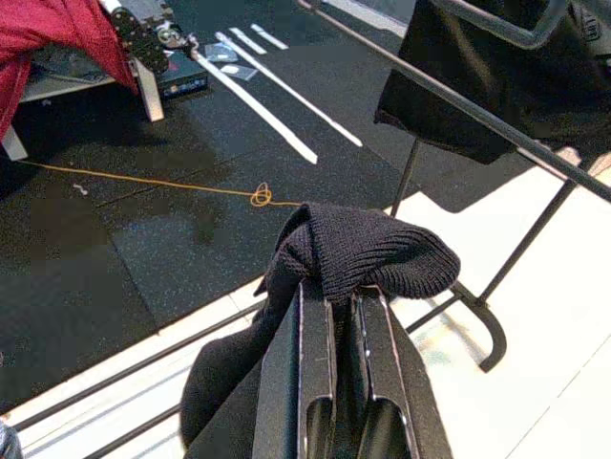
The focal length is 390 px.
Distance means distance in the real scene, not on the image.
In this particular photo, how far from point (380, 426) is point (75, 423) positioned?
891 mm

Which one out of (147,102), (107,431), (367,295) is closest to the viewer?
(367,295)

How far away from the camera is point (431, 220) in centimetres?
122.2

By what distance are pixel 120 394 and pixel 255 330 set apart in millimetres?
829

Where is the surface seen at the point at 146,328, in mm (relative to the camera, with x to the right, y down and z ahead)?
(-367, 223, 878)

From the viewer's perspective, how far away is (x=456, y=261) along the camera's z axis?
10.1 centimetres

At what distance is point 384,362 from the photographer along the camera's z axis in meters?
0.073

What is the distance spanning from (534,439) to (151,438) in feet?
2.526

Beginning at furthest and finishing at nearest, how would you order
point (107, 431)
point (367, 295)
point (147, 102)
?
point (147, 102) → point (107, 431) → point (367, 295)

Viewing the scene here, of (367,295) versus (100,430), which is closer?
(367,295)

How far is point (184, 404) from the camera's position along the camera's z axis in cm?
14.3

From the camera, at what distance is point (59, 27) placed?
3.066ft

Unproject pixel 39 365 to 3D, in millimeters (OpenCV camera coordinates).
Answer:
(-562, 283, 812)

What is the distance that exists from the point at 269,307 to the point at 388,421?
0.158ft

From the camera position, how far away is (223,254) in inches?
40.56

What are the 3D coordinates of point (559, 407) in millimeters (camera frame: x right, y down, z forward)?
(545, 388, 853)

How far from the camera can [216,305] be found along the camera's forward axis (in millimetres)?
928

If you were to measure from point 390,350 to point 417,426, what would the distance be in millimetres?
14

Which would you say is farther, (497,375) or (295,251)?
(497,375)

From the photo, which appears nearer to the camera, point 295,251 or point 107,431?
point 295,251

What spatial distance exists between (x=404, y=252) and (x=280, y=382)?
0.043 metres

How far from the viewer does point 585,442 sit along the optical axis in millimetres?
815

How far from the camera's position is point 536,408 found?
848 millimetres
